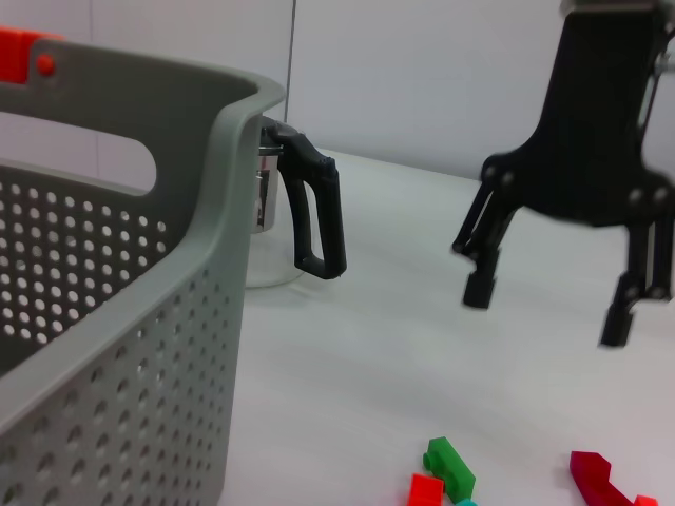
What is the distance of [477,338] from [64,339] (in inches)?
14.45

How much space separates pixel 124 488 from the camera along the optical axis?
7.33 inches

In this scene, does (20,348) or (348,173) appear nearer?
(20,348)

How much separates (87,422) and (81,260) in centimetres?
18.0

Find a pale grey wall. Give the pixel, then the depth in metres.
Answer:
(443, 73), 0.802 metres

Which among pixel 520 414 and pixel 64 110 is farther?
pixel 520 414

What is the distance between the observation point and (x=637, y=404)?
0.415 m

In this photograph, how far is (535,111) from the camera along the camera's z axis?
79.3 cm

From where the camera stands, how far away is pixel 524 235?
2.162 feet

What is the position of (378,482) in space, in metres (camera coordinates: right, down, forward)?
(0.025, 0.116, 0.330)

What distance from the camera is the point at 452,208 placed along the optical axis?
0.708 m

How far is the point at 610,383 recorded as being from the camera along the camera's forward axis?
43.3 centimetres

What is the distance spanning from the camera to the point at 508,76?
2.575 feet

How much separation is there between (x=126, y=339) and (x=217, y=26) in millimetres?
687

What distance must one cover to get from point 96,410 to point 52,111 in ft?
0.607

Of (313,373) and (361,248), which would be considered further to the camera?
(361,248)

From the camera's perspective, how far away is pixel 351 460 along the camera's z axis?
34.2cm

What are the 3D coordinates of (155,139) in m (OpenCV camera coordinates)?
(-0.076, -0.050, 0.282)
